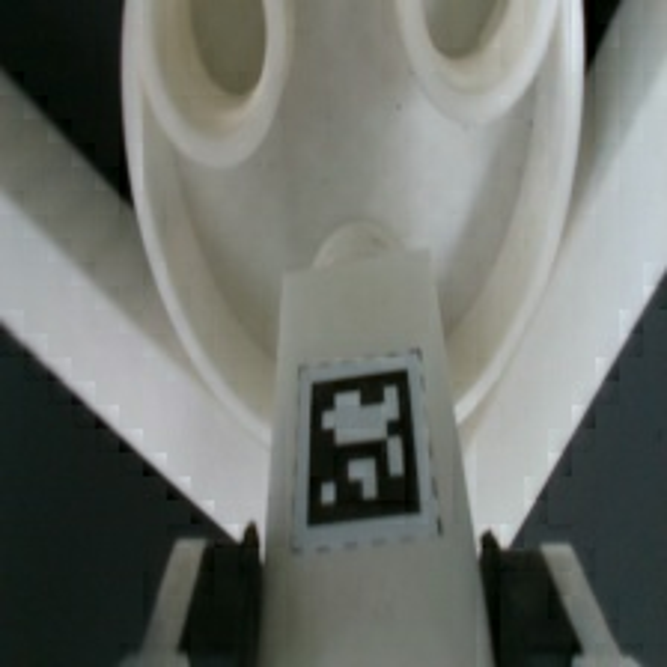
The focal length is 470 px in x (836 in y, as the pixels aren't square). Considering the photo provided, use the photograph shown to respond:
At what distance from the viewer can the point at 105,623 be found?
0.614 ft

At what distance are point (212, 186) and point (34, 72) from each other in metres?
0.06

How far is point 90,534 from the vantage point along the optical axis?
6.98 inches

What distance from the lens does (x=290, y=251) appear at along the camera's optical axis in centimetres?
13.8

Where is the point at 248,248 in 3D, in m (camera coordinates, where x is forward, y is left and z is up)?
(0.137, 0.026, 0.013)

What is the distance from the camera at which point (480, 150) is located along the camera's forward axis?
0.13 m

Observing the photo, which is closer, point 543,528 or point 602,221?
point 602,221

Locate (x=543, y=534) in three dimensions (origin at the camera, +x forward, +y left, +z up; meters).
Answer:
(0.164, -0.071, -0.040)

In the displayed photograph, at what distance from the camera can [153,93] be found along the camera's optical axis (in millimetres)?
108

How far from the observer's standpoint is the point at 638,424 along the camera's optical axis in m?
0.15

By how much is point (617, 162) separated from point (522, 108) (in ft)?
0.08

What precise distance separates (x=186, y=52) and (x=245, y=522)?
74mm

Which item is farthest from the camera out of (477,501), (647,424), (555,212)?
(647,424)

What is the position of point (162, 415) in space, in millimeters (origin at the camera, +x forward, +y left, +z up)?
(129, 48, -13)

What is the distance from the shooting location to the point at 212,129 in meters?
0.11

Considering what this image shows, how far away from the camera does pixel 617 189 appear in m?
0.11

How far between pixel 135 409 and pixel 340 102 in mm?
73

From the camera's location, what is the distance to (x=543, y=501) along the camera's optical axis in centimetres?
16.1

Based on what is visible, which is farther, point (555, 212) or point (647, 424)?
point (647, 424)

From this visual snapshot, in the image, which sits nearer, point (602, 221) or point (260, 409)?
point (602, 221)

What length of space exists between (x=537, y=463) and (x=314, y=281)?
0.07 metres

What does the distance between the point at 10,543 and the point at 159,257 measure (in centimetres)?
11.7

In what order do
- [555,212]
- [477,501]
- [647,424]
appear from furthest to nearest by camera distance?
[647,424] → [477,501] → [555,212]
